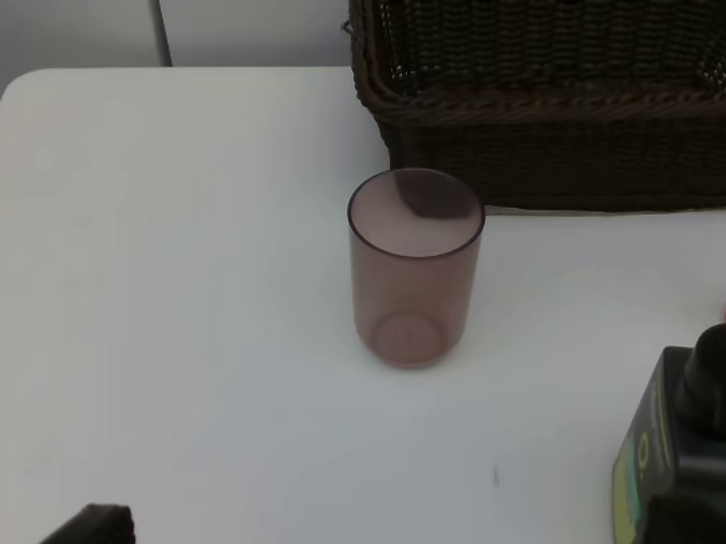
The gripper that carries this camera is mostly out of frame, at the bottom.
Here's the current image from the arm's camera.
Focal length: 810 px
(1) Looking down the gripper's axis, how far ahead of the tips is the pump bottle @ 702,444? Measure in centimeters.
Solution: 16.5 centimeters
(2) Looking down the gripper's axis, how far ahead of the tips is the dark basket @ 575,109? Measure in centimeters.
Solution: 36.7 centimeters
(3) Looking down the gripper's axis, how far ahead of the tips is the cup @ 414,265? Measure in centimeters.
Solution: 27.1 centimeters
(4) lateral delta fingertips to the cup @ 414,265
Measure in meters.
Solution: right: 0.021 meters
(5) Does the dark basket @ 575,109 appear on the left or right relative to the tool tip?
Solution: right
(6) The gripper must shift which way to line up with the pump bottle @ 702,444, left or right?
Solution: right
